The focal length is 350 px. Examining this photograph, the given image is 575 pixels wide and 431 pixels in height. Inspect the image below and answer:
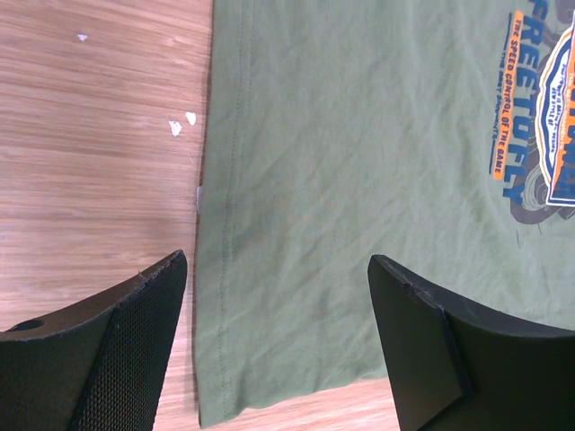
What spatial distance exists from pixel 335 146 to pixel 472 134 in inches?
5.10

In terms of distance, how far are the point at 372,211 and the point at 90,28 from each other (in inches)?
7.78

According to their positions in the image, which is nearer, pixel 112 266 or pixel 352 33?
pixel 112 266

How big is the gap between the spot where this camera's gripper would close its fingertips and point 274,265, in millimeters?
77

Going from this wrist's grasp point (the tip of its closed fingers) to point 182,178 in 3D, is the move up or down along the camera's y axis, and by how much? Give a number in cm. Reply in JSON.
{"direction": "up", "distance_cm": 4.0}

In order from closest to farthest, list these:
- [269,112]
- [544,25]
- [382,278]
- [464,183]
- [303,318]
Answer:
1. [382,278]
2. [269,112]
3. [303,318]
4. [464,183]
5. [544,25]

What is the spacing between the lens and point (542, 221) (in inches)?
13.08

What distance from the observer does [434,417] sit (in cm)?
8.8

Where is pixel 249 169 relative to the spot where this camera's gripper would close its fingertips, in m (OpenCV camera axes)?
(-0.020, -0.047, 0.063)

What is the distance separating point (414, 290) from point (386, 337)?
34 mm

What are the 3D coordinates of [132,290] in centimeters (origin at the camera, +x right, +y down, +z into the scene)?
(-4.4, 2.1, 10.0)

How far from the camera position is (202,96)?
0.648 ft

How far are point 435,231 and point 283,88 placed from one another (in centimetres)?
16.1

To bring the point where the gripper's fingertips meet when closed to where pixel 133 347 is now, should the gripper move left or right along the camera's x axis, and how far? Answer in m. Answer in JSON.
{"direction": "left", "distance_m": 0.038}

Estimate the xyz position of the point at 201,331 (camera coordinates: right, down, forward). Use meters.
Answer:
(-0.052, 0.068, 0.210)

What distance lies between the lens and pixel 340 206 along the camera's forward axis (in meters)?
0.240

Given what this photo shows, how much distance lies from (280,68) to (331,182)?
0.256ft

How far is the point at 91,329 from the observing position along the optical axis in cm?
7.4

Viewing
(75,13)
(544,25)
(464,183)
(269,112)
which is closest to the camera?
(75,13)

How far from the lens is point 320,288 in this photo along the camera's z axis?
0.240 m

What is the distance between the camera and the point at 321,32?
22.2 cm

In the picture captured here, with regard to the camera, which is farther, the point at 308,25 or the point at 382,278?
the point at 308,25

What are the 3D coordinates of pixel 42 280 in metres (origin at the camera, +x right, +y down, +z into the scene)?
(-0.123, 0.032, 0.175)

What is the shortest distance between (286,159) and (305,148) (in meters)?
0.015

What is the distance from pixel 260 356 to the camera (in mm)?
227

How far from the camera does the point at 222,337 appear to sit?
216 mm

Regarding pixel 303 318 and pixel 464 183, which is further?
pixel 464 183
